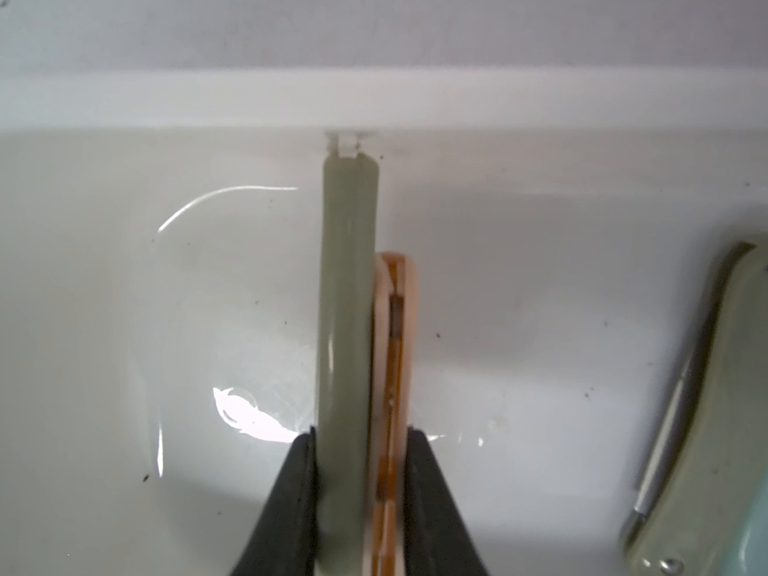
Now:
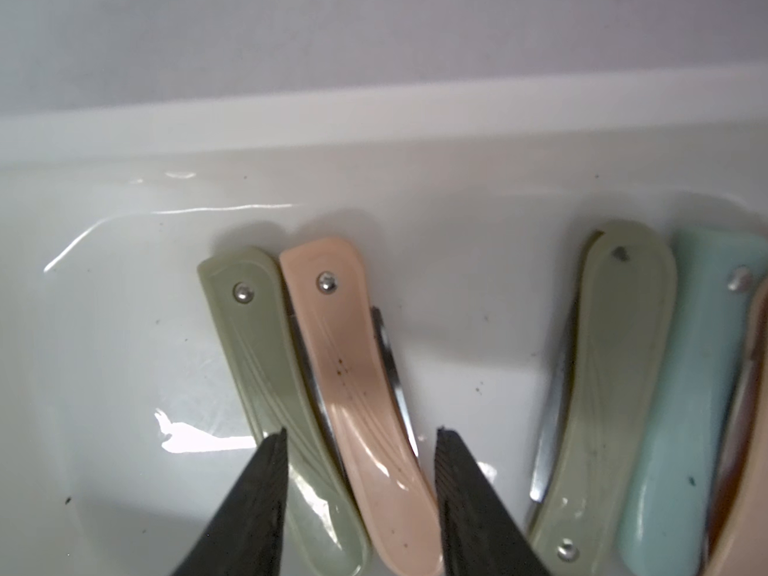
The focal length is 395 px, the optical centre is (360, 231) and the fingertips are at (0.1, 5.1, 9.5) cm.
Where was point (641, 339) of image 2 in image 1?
out of view
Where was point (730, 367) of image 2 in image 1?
out of view
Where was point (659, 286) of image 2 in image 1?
out of view
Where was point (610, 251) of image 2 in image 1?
[763, 266]
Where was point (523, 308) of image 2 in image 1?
[647, 317]
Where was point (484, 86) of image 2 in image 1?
[637, 79]
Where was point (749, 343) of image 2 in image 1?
out of view
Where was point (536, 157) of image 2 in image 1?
[685, 161]
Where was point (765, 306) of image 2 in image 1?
out of view
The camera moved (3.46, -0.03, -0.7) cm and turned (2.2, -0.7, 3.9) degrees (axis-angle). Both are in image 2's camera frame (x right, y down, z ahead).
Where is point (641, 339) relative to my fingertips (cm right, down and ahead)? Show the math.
Match in image 1: out of view, so can't triangulate
Depth: about 10.2 cm
Right of the camera: about 7.3 cm
Down from the camera: about 2.6 cm
Offset = (right, down, depth) - fingertips = (7.3, 2.6, 10.2) - (0.1, 5.1, 9.5) = (7.2, -2.5, 0.7) cm
Is that point where the fingertips would close? no
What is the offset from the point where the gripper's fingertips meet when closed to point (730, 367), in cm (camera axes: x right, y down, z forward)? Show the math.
Match in image 1: out of view, so can't triangulate
Depth: about 10.2 cm
Right of the camera: about 9.6 cm
Down from the camera: about 3.3 cm
Offset = (right, down, depth) - fingertips = (9.6, 3.3, 10.2) - (0.1, 5.1, 9.5) = (9.5, -1.8, 0.7) cm
Is that point where the fingertips would close? no
